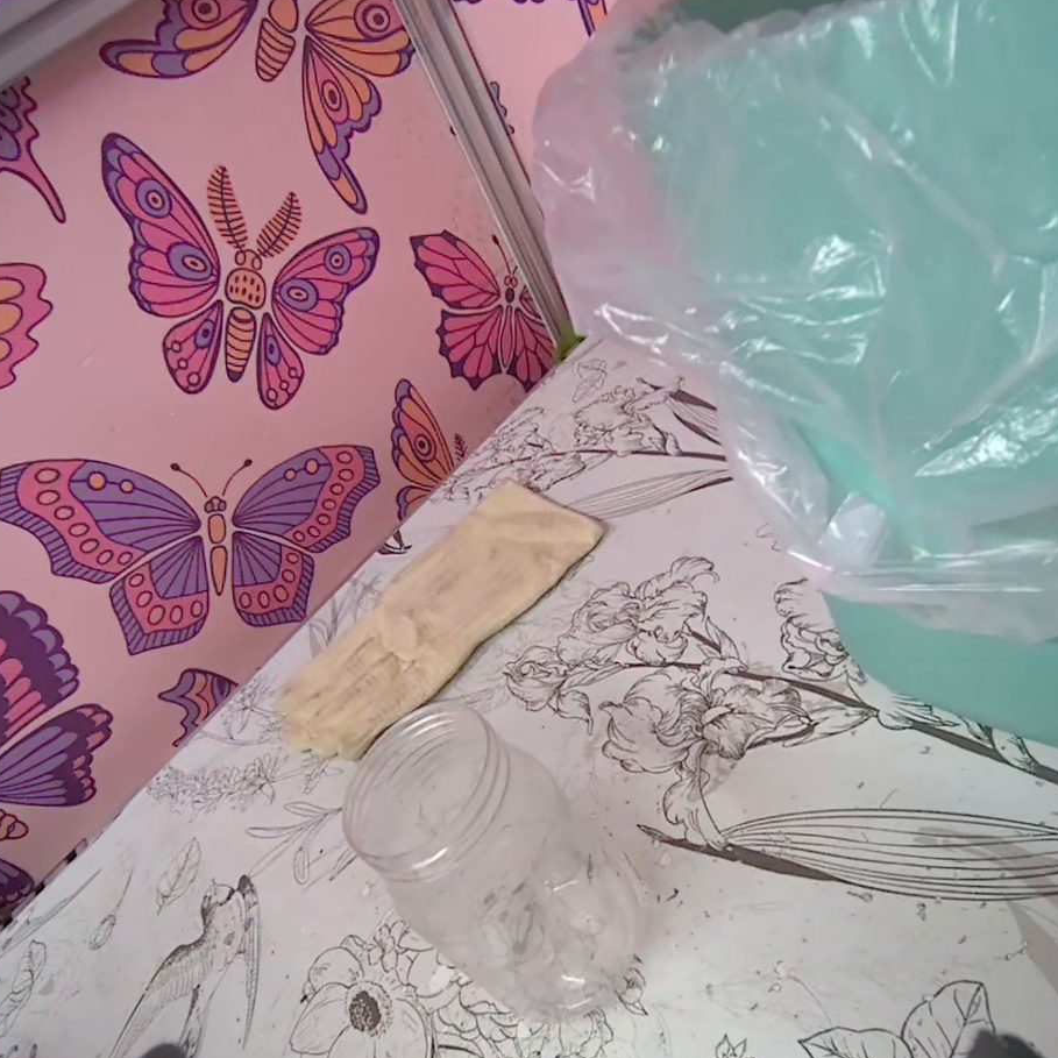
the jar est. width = 0.07 m
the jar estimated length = 0.14 m
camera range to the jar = 0.27 m
